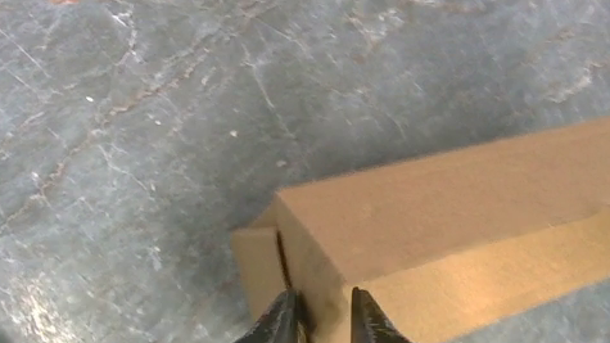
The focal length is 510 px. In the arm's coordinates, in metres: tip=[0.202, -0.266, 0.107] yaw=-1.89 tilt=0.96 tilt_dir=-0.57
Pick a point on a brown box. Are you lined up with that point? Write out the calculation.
Brown box: at (466, 238)
Going straight down, the gripper lands at: (322, 306)
Gap right in the image ≈ 0.043 m
Gap up in the image ≈ 0.020 m
Image right, in the arm's axes = (cos(yaw), sin(yaw)) = (cos(-1.89), sin(-1.89)) = (-0.314, -0.949)
Image up, in the arm's axes = (-sin(yaw), cos(yaw)) = (0.949, -0.314)
Move = gap right · image right + gap up · image up = 0.043 · (-0.314, -0.949) + 0.020 · (0.949, -0.314) = (0.005, -0.047) m
Target = tip + move = (0.202, -0.266) + (0.005, -0.047) = (0.207, -0.313) m
Distance to move = √(0.005² + (-0.047)²) = 0.047 m
Lined up (within 0.02 m)? 0.047 ≥ 0.02, so no
